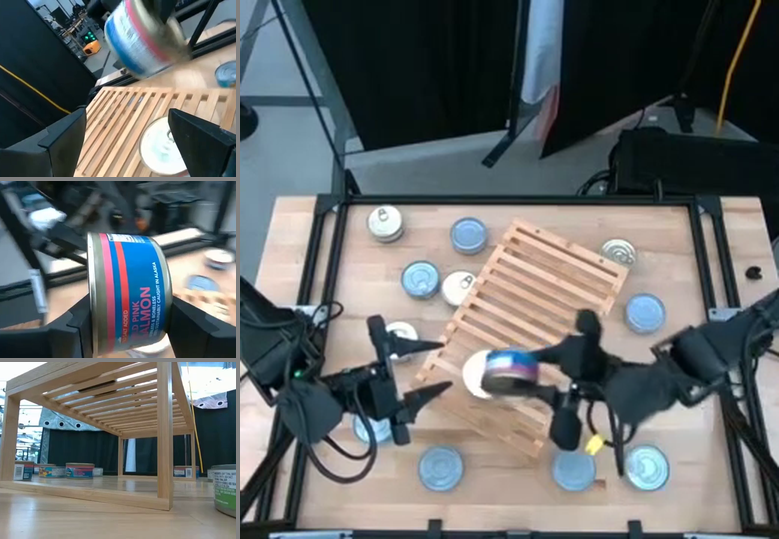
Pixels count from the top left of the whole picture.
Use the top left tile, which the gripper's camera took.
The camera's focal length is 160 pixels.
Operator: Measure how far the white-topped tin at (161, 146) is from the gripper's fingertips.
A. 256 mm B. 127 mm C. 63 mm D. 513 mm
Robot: B
